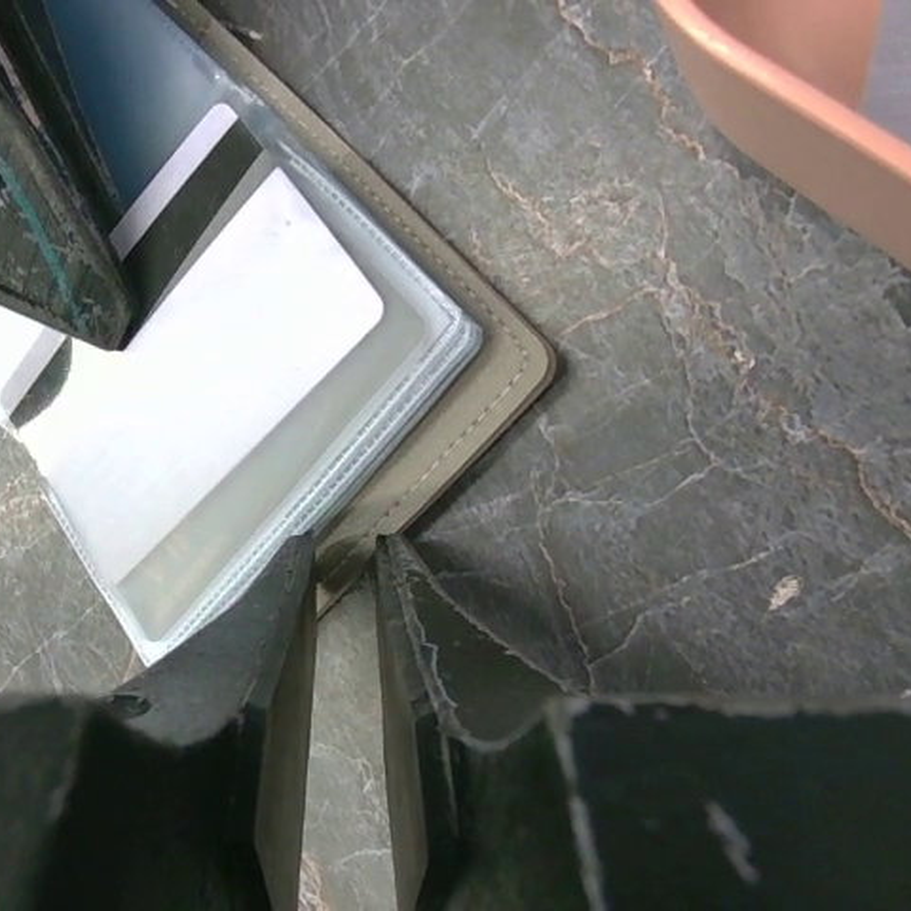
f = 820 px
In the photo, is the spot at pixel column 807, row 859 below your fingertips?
yes
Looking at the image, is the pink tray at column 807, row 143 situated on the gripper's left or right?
right
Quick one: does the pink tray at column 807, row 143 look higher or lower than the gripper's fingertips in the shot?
higher
